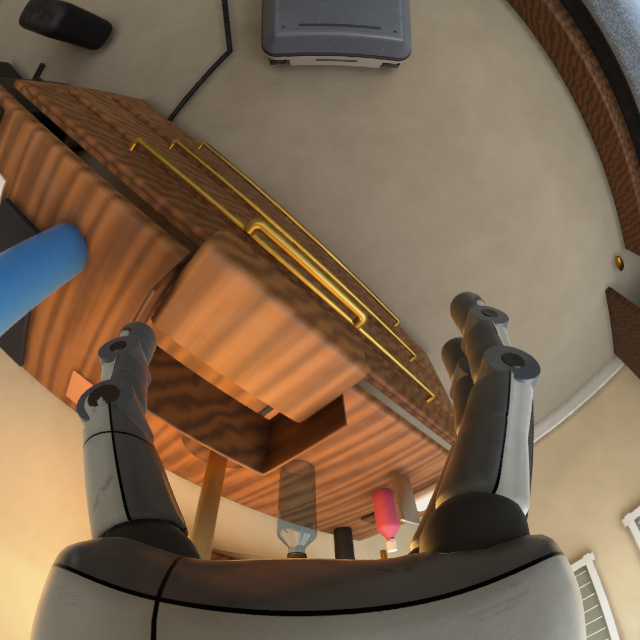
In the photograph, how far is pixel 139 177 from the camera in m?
0.444

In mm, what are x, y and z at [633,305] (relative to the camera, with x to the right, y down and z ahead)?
(1903, -88, 1131)

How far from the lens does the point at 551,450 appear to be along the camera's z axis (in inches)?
69.78

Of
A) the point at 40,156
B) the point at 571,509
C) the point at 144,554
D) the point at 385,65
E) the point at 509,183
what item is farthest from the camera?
the point at 571,509

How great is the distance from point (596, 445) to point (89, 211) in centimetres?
293.1

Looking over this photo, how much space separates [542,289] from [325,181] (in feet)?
4.215

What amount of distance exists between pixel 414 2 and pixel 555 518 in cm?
310.3

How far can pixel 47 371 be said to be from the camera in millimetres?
547

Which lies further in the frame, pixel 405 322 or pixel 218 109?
pixel 405 322

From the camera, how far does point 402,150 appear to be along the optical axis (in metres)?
1.026

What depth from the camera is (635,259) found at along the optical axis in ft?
4.075

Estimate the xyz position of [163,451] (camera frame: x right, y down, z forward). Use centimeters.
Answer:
(-42.1, 35.4, 68.9)

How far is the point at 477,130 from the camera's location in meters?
0.966

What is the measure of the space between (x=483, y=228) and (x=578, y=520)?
213.0 centimetres

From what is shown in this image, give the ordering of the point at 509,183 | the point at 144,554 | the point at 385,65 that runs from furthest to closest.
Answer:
the point at 509,183, the point at 385,65, the point at 144,554

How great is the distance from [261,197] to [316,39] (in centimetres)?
62.3

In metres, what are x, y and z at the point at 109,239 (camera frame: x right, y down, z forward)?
(-0.348, -0.133, 0.405)

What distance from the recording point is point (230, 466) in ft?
2.272

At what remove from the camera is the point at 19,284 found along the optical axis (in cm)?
25.6

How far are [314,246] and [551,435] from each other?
2379 mm

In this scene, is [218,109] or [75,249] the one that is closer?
[75,249]

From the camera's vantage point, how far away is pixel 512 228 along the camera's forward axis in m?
1.184
